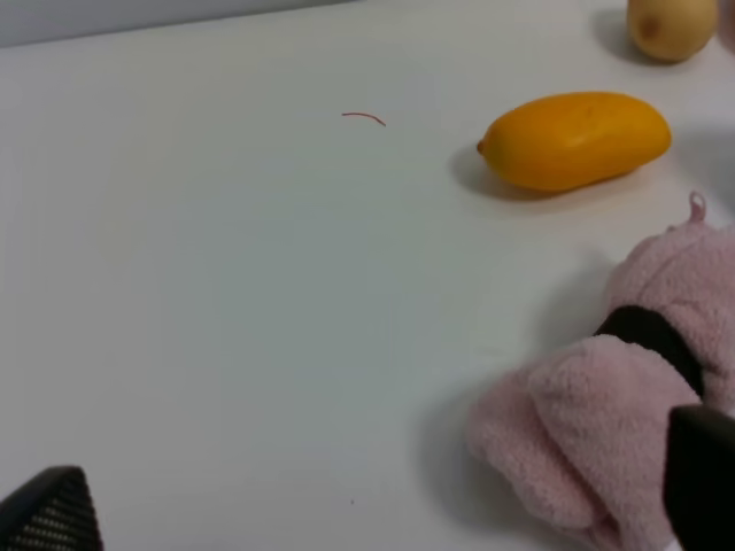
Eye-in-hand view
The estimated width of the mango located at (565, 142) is 5.7 cm.
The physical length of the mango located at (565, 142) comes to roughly 10.9 cm.
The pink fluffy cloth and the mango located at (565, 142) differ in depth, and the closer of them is the pink fluffy cloth.
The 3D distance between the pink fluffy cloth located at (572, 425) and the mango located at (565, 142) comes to 20.5 cm.
